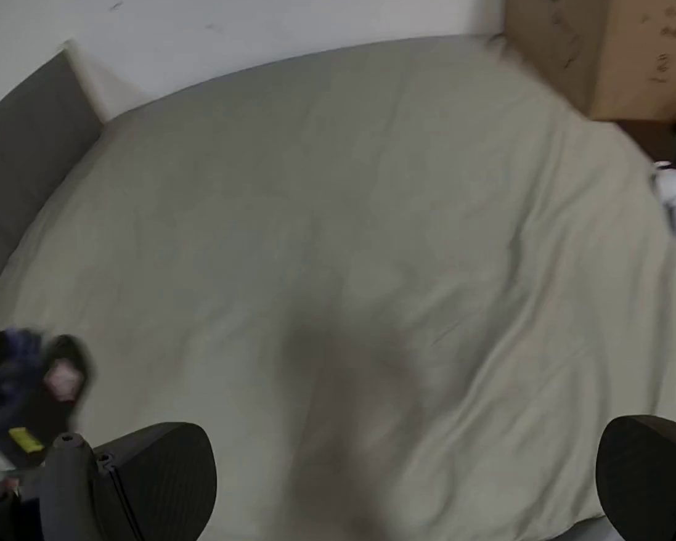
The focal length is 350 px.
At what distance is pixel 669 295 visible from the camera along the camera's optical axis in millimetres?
283

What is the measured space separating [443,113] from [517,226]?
29.3 centimetres

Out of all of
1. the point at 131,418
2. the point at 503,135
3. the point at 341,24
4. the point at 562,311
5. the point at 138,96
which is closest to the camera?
the point at 562,311

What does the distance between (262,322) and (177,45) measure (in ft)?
3.680

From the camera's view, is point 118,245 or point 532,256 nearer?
point 532,256

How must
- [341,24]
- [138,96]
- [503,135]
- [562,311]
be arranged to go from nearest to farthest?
1. [562,311]
2. [503,135]
3. [341,24]
4. [138,96]

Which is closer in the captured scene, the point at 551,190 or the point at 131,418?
the point at 131,418

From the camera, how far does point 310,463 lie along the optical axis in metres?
0.295

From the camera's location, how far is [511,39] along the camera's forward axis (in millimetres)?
779

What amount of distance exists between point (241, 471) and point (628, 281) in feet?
1.535

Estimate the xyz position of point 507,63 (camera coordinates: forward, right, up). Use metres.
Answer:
(0.671, 0.387, 0.499)

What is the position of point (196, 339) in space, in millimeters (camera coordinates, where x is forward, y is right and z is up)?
(398, -171, -82)

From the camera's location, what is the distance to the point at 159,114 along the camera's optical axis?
85.0cm

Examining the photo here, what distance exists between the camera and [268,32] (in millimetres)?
953

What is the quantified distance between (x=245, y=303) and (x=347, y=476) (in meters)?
0.224

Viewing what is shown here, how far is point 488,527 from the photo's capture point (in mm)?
229

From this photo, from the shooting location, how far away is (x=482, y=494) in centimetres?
24.5

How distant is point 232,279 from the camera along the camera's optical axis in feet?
1.434

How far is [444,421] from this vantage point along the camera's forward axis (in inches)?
11.33

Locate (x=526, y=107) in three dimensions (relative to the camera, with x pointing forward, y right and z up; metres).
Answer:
(0.543, 0.345, 0.310)

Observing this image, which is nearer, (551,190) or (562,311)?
(562,311)

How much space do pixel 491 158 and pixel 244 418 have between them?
18.68 inches

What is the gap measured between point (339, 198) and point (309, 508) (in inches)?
14.78
